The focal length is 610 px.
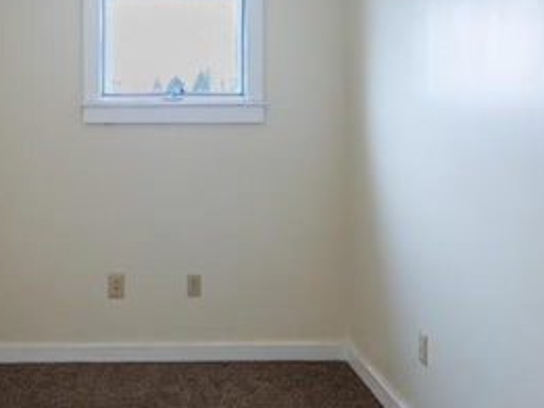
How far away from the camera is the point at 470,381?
2.27 metres

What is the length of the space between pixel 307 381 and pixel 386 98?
4.69 feet

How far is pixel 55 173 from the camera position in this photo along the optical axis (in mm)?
3094

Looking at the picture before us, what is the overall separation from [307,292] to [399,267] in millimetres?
738

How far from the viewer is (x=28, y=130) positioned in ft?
9.95

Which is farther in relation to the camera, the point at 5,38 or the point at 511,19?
the point at 5,38

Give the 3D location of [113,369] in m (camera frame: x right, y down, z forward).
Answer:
(-0.83, 0.85, 3.17)

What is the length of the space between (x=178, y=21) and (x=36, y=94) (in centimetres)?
86

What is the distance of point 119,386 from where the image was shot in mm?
2997

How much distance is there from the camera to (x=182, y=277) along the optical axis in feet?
10.9

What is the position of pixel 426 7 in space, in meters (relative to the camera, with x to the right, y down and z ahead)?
(0.57, -0.77, 2.45)

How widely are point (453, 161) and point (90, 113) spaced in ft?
5.82

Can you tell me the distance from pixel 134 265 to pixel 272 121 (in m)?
1.06

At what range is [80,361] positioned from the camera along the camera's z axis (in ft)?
10.6

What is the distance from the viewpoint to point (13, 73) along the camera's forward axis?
298cm

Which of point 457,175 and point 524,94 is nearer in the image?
point 524,94

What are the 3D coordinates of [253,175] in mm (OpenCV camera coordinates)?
(-119, -159, 3314)

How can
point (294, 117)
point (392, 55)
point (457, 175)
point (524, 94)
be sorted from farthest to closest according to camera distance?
point (294, 117) → point (392, 55) → point (457, 175) → point (524, 94)

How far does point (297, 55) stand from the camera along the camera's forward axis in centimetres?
330

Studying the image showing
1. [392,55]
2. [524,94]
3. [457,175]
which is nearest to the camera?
[524,94]

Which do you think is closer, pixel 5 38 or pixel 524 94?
pixel 524 94

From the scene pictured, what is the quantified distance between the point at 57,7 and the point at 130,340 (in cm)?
181

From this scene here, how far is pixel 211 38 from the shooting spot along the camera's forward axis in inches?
129
